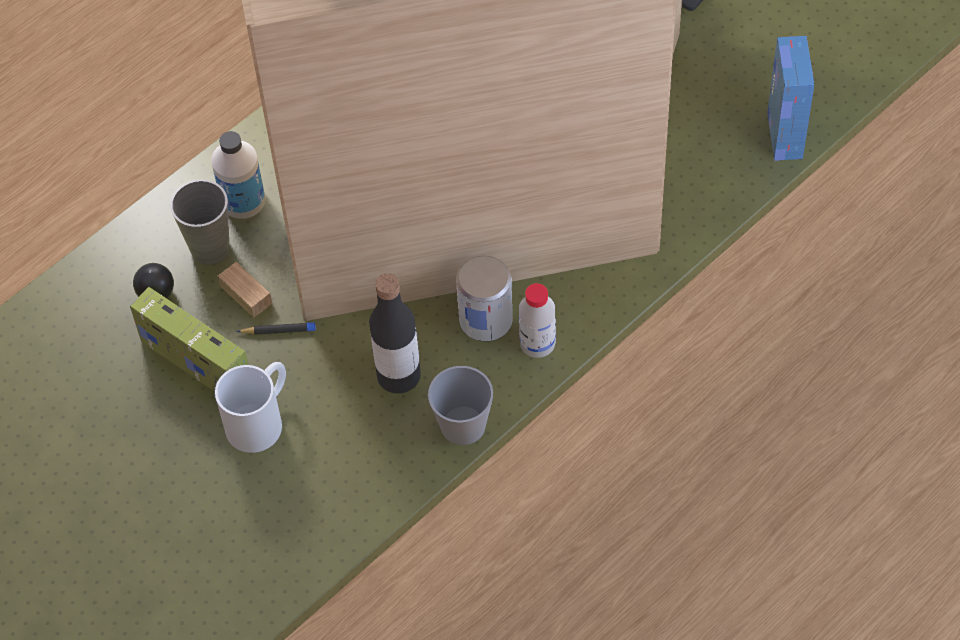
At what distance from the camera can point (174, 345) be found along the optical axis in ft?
9.63

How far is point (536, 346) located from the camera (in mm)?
2955

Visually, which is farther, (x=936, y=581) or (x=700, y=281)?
(x=700, y=281)

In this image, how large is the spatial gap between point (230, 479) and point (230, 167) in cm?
44.3

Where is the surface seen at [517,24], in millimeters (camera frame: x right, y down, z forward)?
(44, -349, 2577)

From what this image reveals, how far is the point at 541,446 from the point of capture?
3881 mm

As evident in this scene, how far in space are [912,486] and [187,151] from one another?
1528mm

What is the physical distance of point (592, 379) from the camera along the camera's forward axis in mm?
3950

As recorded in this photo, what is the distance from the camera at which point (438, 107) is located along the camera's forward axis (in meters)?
2.68

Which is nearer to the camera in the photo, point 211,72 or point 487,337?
point 487,337

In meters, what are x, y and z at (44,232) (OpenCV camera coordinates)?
(-0.831, -0.167, 4.160)

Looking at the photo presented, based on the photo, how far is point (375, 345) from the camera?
2.87 metres

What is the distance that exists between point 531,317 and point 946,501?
3.962ft

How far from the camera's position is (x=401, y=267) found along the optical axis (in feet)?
9.71

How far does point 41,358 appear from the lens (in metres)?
3.01

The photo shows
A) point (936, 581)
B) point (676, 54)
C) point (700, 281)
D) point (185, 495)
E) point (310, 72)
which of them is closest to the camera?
point (310, 72)

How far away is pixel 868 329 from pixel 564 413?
1.913 ft
